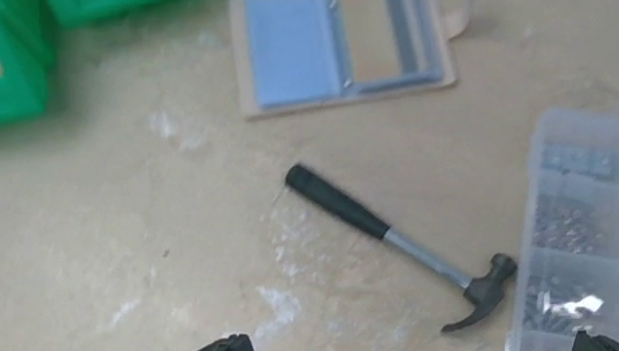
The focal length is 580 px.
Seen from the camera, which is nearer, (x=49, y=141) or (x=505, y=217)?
(x=505, y=217)

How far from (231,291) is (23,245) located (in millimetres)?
143

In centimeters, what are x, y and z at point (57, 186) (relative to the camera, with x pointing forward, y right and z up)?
(44.0, -17.0, -0.9)

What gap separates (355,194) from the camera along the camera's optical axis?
0.411 m

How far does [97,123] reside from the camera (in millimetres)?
457

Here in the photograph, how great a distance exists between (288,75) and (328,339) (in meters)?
0.194

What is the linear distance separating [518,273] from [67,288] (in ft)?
0.958

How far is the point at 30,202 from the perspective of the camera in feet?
1.436

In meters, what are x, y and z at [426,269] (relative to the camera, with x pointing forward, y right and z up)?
(0.384, 0.079, -0.063)

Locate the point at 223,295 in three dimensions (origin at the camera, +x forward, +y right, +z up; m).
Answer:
(0.395, -0.054, -0.079)

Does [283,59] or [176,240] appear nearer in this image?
[176,240]

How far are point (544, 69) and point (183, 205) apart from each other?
0.285 metres

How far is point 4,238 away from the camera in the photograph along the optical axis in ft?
1.408

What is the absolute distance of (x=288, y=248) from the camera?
15.83 inches

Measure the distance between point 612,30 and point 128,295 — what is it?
0.411 metres

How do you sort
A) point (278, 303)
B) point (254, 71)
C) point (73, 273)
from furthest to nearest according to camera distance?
point (254, 71)
point (73, 273)
point (278, 303)

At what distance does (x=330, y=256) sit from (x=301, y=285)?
2.8cm

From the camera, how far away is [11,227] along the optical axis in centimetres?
43.2

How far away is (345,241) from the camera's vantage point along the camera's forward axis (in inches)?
15.70

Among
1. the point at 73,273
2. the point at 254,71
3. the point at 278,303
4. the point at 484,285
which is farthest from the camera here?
the point at 254,71

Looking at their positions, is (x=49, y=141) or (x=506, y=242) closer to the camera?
(x=506, y=242)

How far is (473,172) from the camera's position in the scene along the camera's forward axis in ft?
1.335

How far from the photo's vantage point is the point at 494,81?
434 millimetres
